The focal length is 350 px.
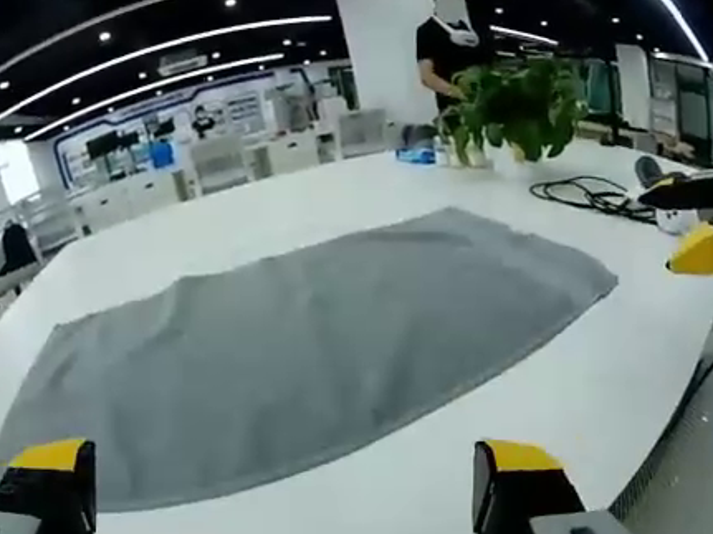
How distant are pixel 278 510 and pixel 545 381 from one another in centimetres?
21.5

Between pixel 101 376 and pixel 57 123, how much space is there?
7072mm

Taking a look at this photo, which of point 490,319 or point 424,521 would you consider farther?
point 490,319

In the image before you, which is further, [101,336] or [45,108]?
[45,108]

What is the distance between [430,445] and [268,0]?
566.3 centimetres

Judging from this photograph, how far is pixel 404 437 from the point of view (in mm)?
216

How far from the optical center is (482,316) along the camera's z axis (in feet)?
1.079

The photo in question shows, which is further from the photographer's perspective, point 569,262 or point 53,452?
point 569,262

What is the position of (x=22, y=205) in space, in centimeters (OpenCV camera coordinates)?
(-282.3, -60.6, 196.0)

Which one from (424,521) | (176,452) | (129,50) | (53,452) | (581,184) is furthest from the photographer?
(129,50)

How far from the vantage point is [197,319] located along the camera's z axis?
0.380m

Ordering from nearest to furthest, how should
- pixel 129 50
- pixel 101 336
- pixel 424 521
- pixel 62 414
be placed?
1. pixel 424 521
2. pixel 62 414
3. pixel 101 336
4. pixel 129 50

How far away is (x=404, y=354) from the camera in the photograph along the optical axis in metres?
0.295

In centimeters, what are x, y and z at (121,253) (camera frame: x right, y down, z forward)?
(-52.8, -3.8, 66.8)

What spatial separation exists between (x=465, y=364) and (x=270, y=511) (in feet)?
0.612

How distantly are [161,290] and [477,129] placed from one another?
74.4 cm

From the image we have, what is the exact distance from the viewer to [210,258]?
54.7cm

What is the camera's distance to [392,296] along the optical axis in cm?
38.1

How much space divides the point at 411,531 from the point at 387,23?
12.545ft

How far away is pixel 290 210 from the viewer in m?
0.733

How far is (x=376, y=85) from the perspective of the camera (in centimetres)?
339.3

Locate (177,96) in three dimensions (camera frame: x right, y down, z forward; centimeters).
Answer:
(-302.6, -310.7, 512.0)

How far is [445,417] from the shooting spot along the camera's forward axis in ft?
0.744
